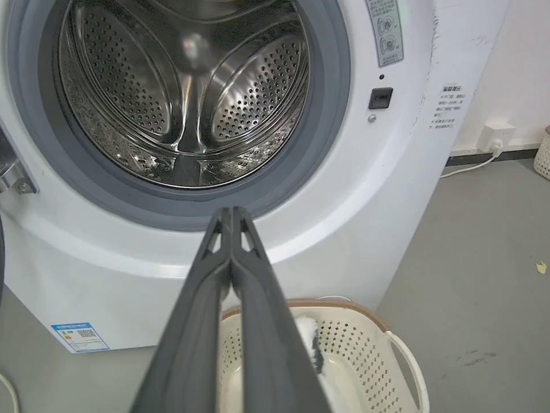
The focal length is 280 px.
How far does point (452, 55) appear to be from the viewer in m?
0.278

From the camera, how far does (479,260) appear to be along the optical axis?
0.775m

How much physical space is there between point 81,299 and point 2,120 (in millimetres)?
282

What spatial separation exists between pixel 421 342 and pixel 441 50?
0.552 metres

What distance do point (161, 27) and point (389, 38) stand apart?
46.5cm

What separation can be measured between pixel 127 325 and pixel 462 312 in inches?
27.30

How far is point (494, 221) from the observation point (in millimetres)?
887

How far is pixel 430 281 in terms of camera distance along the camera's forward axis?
0.717 metres

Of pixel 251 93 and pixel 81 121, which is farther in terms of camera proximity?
pixel 251 93

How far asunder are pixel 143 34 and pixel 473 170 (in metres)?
1.141

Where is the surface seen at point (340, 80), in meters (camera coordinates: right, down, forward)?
(0.064, -0.126, 0.288)

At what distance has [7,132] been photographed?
0.247 m

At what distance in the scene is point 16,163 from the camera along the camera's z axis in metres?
0.265

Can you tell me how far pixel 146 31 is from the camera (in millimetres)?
523

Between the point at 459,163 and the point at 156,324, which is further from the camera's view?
the point at 459,163

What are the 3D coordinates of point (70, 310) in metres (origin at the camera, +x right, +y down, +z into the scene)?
(-0.330, 0.170, 0.413)

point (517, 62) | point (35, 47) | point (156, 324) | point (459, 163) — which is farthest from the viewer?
point (459, 163)

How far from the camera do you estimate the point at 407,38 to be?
0.906ft

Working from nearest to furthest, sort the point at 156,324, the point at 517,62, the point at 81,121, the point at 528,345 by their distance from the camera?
1. the point at 81,121
2. the point at 156,324
3. the point at 528,345
4. the point at 517,62

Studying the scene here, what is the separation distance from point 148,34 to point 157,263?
462 millimetres

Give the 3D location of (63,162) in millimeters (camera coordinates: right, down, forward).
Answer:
(-236, -48, 280)

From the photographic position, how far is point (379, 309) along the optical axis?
2.149 ft
